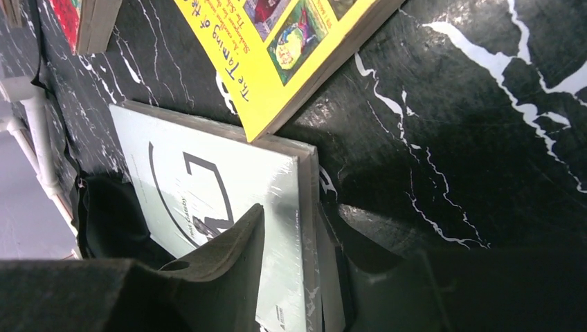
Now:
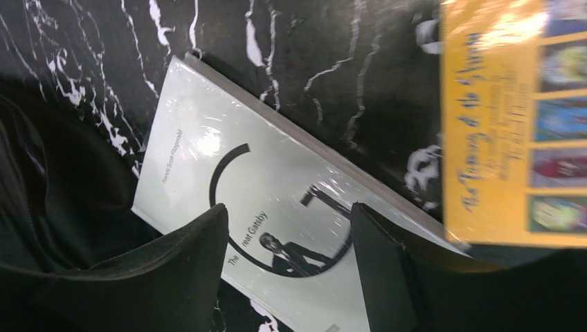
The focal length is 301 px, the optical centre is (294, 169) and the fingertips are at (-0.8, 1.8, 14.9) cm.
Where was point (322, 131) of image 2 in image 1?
[178, 103]
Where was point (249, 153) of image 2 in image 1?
[154, 148]
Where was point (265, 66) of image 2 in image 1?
[141, 80]
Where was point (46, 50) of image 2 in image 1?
[99, 146]
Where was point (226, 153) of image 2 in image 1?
[148, 155]
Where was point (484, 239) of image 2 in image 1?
[268, 121]
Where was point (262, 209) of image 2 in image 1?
[180, 194]
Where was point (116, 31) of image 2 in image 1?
[104, 111]
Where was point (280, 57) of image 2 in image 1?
[141, 68]
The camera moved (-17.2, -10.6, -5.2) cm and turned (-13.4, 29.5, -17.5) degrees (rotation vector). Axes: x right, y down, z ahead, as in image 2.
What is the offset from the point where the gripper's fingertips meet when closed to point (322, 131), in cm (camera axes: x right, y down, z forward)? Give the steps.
Same point in image 1: (178, 103)
Lens distortion: small
Corrected for the turn = (178, 103) rotated by (13.4, -29.5, 17.5) degrees = (-43, -117)
Disparity in x = -43 - 322 = -365 px
Pixels from centre = -43 - 294 = -337 px
Depth = (focal length * move right - pixels from centre * move ahead) / disparity = (301 * (-17.2) - (-337) * (-5.2)) / (-365) = (-5177.2 - 1752.4) / (-365) = -6929.6 / (-365) = 19.0 cm
Right of the camera = (x - centre x) * depth / focal length = (322 - 294) * 19.0 / 301 = 1.8 cm
Down from the camera = (y - centre y) * depth / focal length = (131 - 169) * 19.0 / 301 = -2.4 cm
From the fingertips = (right, down, depth) - fingertips = (1.8, -2.4, 19.0) - (-0.8, 1.8, 14.9) = (2.6, -4.2, 4.1) cm
Between the fingers? no
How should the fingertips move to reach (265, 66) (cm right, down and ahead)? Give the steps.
Same point in image 1: (141, 80)
Lens distortion: small
Corrected for the turn = (141, 80) rotated by (13.4, -29.5, 17.5) degrees = (-131, -211)
Disparity in x = -131 - 265 = -396 px
Pixels from centre = -131 - 294 = -425 px
Depth = (focal length * move right - pixels from centre * move ahead) / disparity = (301 * (-17.2) - (-425) * (-5.2)) / (-396) = (-5177.2 - 2210) / (-396) = -7387.2 / (-396) = 18.7 cm
Right of the camera = (x - centre x) * depth / focal length = (265 - 294) * 18.7 / 301 = -1.8 cm
Down from the camera = (y - centre y) * depth / focal length = (66 - 169) * 18.7 / 301 = -6.4 cm
From the fingertips = (right, down, depth) - fingertips = (-1.8, -6.4, 18.7) - (-0.8, 1.8, 14.9) = (-1.0, -8.2, 3.8) cm
Between the fingers? no
